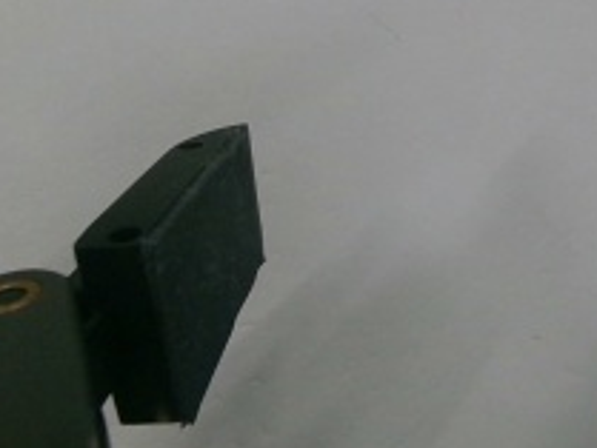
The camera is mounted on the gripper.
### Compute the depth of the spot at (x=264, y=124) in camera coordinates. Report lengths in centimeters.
~15.1 centimeters.

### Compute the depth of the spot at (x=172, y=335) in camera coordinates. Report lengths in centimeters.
~8.0 centimeters.

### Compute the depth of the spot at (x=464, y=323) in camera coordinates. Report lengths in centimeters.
~12.4 centimeters.

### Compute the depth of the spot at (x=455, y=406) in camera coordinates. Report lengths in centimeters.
~11.8 centimeters.

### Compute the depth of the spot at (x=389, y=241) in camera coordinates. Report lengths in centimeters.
~13.4 centimeters.

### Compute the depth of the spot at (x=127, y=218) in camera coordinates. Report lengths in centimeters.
~8.1 centimeters.

